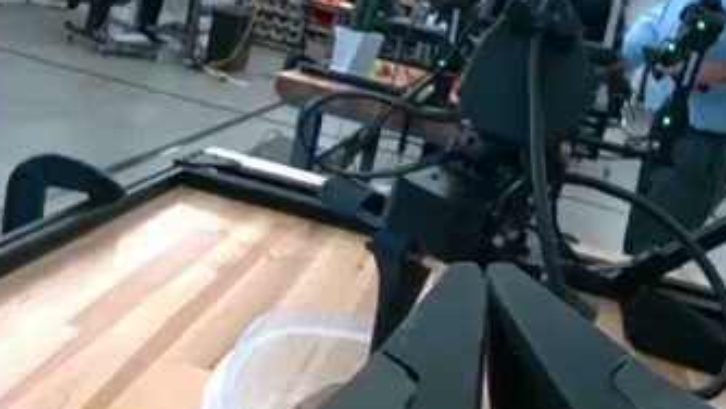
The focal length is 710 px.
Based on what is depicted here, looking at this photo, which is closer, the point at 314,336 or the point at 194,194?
the point at 314,336

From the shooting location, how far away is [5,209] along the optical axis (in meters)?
0.656

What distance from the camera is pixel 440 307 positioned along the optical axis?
0.087 meters

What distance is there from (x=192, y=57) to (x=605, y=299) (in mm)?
4871

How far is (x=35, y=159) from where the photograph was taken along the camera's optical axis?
2.122 feet

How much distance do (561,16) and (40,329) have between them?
370mm

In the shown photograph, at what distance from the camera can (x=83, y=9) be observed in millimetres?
5209

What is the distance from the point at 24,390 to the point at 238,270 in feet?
0.738

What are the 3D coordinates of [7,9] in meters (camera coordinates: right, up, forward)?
(-2.402, 1.327, 4.959)

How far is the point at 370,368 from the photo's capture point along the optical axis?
72 mm

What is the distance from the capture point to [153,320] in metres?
0.504

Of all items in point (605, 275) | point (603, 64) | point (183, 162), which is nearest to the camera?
point (603, 64)

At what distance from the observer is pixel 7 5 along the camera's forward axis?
4.955 metres

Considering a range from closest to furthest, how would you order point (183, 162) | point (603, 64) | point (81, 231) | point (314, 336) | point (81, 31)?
point (603, 64) → point (314, 336) → point (81, 231) → point (183, 162) → point (81, 31)

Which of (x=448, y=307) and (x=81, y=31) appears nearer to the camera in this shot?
(x=448, y=307)

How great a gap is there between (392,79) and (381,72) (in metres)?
0.051

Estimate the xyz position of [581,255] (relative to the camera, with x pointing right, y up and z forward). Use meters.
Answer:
(0.244, -0.057, 0.770)

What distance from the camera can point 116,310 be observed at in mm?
506

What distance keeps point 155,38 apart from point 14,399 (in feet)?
16.771

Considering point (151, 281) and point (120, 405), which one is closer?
point (120, 405)

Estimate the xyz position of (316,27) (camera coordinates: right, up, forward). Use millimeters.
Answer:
(-327, 1274, 5071)

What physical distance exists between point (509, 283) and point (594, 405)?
3.4 centimetres

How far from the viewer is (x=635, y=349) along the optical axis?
2.079 ft
